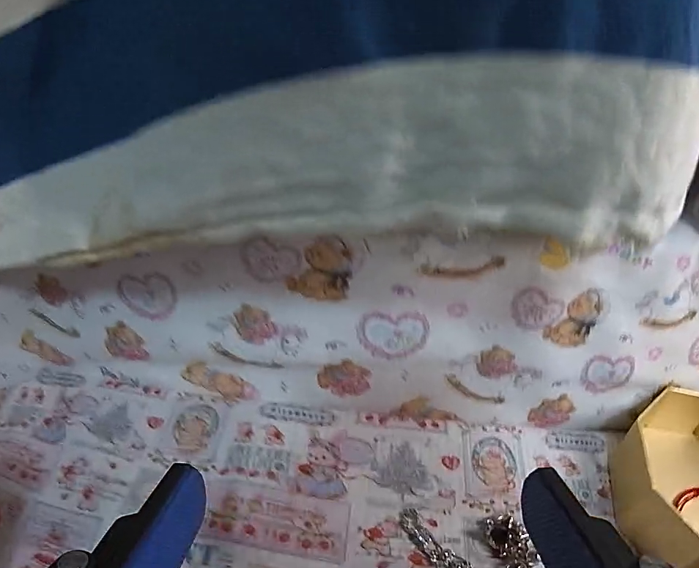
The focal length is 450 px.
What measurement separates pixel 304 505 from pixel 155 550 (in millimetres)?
143

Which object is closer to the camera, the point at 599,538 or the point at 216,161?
the point at 599,538

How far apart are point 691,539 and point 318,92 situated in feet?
0.823

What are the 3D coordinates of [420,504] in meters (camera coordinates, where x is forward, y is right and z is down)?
(0.210, 0.037, 0.113)

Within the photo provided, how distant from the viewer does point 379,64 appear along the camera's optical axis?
0.093 metres

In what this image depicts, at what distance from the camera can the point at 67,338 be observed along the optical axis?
247mm

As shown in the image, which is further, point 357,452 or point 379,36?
point 357,452

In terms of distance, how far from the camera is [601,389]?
0.783ft

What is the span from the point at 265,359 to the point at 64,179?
5.67 inches

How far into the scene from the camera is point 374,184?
113 millimetres

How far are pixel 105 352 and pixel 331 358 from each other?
0.144 m

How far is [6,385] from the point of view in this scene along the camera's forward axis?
262 millimetres

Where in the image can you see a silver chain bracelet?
(432, 544)

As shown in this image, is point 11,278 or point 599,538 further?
point 11,278

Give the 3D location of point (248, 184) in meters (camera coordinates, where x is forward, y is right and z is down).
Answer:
(0.121, -0.028, -0.028)

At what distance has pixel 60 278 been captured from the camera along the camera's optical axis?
22.2cm

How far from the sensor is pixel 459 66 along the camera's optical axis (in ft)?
0.294

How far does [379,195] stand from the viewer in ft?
0.375
